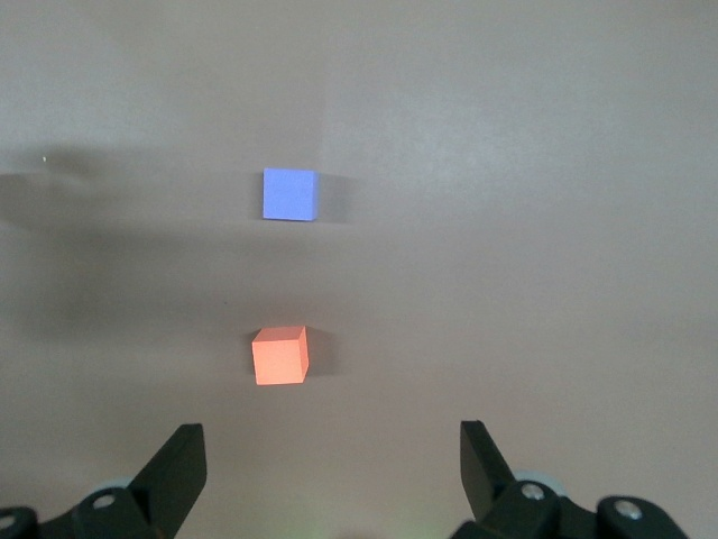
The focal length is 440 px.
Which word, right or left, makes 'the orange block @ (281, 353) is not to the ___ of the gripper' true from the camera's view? right
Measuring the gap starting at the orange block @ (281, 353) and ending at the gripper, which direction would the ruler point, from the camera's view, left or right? right
